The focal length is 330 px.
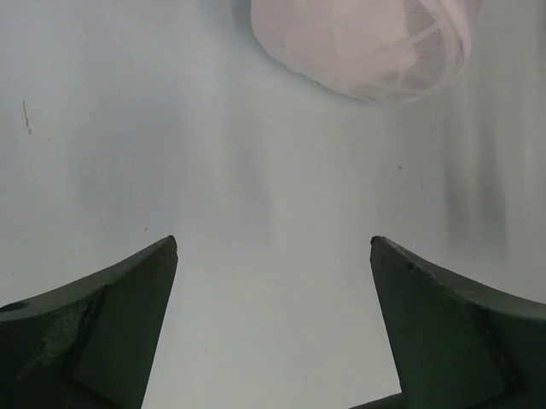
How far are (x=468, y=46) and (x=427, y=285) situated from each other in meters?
0.189

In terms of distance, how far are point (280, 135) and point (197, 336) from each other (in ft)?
0.649

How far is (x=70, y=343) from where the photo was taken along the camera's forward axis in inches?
2.90

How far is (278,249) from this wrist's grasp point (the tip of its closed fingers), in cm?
16.6

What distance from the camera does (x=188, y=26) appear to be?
0.280 metres

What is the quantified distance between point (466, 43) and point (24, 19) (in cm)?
31.1

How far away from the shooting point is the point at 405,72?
23.4 centimetres

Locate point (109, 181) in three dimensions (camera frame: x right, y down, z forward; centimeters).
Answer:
(-13.5, -2.1, 26.9)

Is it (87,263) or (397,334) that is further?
(87,263)

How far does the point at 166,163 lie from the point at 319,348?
231 millimetres

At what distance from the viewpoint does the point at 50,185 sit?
25.7 cm

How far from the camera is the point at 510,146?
1.276 feet

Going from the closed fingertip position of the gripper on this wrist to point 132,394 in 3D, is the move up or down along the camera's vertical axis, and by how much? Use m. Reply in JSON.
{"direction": "down", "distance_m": 0.042}

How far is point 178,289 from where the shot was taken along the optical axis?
0.289m

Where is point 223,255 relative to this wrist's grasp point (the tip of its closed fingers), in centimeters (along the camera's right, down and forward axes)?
(-4.6, 2.5, 15.0)

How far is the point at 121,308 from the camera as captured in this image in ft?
0.319

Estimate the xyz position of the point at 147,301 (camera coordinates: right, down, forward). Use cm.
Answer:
(-4.5, 3.3, 11.6)

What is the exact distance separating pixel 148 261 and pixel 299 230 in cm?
21.3

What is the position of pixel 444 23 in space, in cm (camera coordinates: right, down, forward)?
(10.0, -10.9, 19.5)

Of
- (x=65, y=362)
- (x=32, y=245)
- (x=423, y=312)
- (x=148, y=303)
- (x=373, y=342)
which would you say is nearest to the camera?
(x=65, y=362)

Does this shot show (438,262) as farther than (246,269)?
Yes

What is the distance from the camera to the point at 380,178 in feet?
1.121

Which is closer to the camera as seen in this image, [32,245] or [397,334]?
[397,334]

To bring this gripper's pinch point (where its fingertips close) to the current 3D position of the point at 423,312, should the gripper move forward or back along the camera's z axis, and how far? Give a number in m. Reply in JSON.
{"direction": "back", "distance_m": 0.053}

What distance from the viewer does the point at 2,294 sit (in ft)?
0.824

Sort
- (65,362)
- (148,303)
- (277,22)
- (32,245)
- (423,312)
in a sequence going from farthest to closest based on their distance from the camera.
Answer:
(32,245) → (277,22) → (148,303) → (423,312) → (65,362)

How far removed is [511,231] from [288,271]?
0.284m
